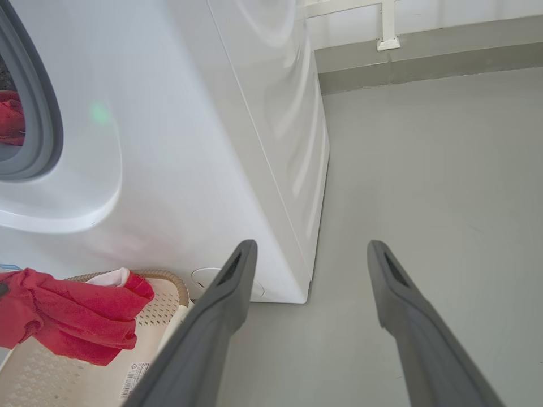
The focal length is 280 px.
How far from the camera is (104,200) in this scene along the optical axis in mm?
358

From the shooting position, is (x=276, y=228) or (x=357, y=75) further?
(x=357, y=75)

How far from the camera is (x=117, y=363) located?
1.613ft

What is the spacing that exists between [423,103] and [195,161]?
807mm

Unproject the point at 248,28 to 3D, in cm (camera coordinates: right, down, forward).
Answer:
(-2.1, -16.7, 28.1)

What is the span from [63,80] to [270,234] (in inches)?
9.04

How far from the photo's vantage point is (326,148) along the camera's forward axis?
2.327 ft

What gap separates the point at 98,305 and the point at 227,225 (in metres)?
0.192

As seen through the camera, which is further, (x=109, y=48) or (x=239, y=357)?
(x=239, y=357)

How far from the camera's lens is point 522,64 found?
0.784 m

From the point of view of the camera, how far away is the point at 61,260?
0.484 meters

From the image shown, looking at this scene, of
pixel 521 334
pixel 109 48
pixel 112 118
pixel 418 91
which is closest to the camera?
pixel 109 48

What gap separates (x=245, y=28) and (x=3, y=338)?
1.289ft

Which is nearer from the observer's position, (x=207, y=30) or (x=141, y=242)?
(x=207, y=30)

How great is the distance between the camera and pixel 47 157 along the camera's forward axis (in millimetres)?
330

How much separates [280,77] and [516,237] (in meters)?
0.470

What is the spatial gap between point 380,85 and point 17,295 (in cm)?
104.9

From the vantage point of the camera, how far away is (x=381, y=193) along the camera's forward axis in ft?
1.970

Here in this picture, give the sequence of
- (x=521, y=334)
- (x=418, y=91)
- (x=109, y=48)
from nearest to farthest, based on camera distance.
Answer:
(x=109, y=48)
(x=521, y=334)
(x=418, y=91)

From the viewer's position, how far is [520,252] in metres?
0.409

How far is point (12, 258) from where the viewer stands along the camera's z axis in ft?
1.720

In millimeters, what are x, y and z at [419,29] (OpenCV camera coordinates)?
(568, -671, 1048)

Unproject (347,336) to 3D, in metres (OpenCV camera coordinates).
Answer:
(0.116, 0.206, 0.405)
